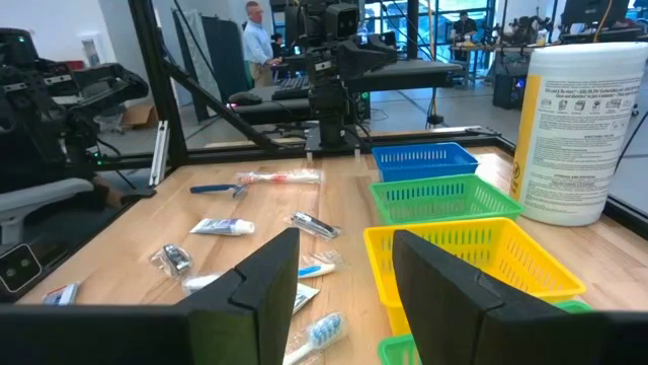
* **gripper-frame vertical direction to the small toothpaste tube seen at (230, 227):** down
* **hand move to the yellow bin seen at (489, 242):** right 165mm, down 121mm and forward 201mm
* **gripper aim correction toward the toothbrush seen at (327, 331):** left 5mm and down 157mm
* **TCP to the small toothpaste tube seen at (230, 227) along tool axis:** 304mm
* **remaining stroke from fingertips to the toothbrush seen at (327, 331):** 118mm
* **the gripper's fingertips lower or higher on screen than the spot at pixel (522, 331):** higher
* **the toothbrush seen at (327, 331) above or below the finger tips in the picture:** below
